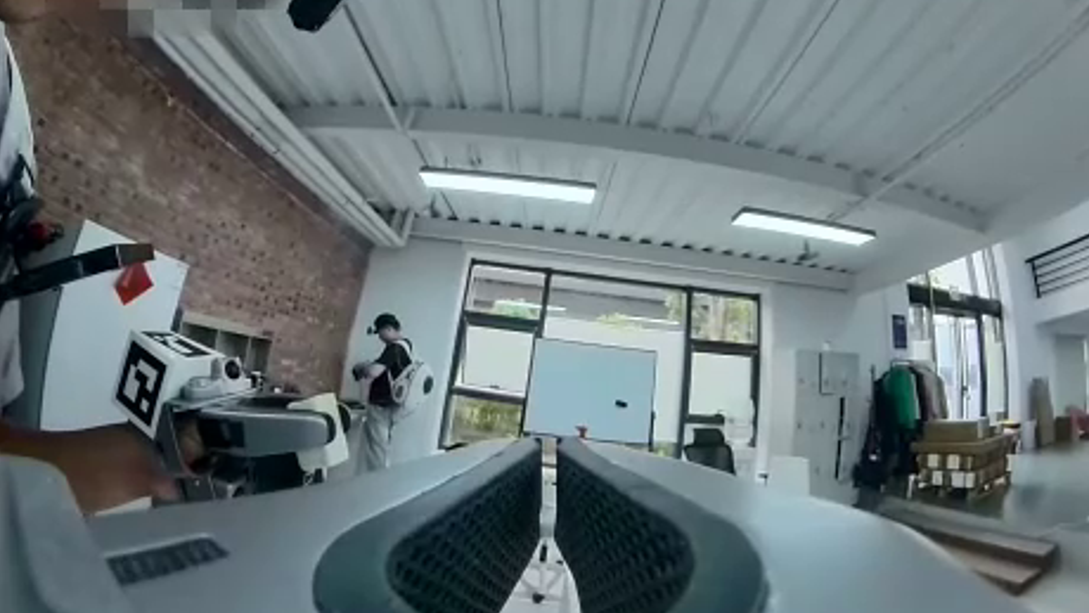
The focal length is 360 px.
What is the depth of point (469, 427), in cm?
370.2
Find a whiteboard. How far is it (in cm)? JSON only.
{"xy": [600, 389], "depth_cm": 319.5}
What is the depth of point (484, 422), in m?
3.721
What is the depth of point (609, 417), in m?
3.116
